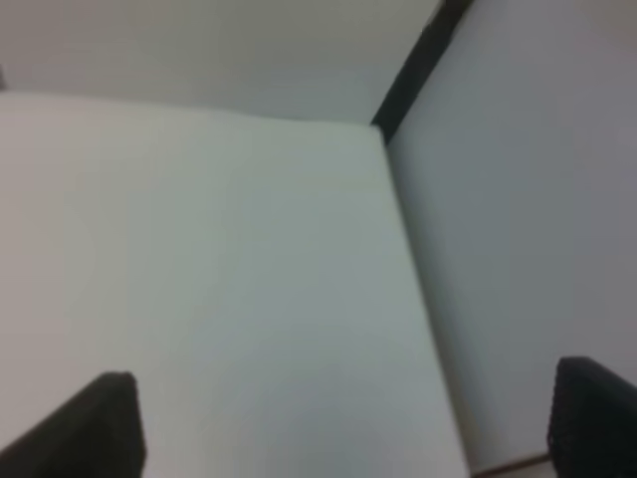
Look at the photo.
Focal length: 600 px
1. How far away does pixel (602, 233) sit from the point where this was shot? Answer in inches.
roughly 18.1 inches
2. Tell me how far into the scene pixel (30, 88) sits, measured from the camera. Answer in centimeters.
roughly 60.5 centimeters
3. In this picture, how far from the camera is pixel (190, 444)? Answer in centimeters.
roughly 50.1 centimeters
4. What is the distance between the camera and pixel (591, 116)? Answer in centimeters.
roughly 47.4 centimeters
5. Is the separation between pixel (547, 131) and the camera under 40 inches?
yes
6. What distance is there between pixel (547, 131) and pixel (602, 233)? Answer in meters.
roughly 0.107 meters
